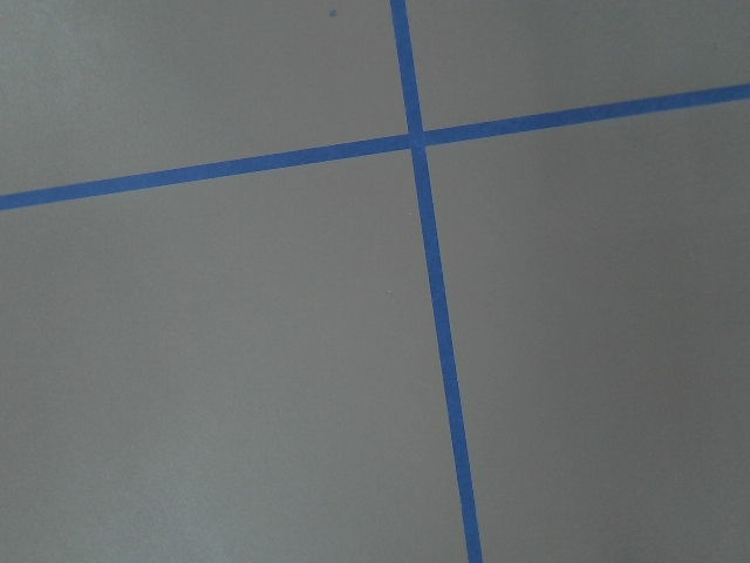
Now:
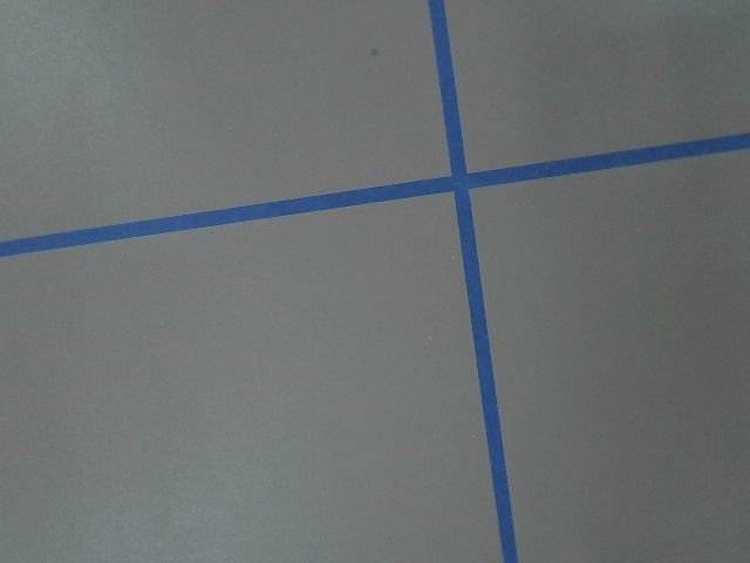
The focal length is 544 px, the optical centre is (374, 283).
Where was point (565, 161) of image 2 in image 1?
[517, 119]
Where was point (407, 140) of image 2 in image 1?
[365, 99]
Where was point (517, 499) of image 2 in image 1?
[474, 447]
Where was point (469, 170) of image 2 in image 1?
[425, 128]
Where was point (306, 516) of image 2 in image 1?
[270, 465]
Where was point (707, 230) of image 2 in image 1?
[655, 185]
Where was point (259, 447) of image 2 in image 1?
[224, 398]
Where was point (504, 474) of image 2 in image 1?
[461, 423]
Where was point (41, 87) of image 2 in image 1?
[12, 49]
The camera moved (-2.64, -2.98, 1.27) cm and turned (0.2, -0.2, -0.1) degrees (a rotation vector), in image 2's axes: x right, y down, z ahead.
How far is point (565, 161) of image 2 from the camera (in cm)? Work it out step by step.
In image 1: (517, 119)
Lens distortion: small
With the camera's turn undone = (517, 119) rotated by (-0.2, 0.2, 0.1) degrees = (519, 121)
Shift in x = 519 - 565 = -46 px
Pixels from centre = 519 - 374 = 145 px
Depth = (focal length * move right - pixels from centre * move ahead) / shift = (544 * (-2.64) - 145 * 1.27) / (-46) = (-1436.16 - 184.15) / (-46) = -1620.31 / (-46) = 35.2 cm
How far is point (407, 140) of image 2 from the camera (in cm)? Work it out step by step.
In image 1: (365, 99)
Lens distortion: small
With the camera's turn undone = (365, 99) rotated by (-0.2, 0.2, 0.1) degrees = (367, 101)
Shift in x = 367 - 407 = -40 px
Pixels from centre = 367 - 374 = -7 px
Depth = (focal length * move right - pixels from centre * move ahead) / shift = (544 * (-2.64) - (-7) * 1.27) / (-40) = (-1436.16 - (-8.89)) / (-40) = -1427.27 / (-40) = 35.7 cm
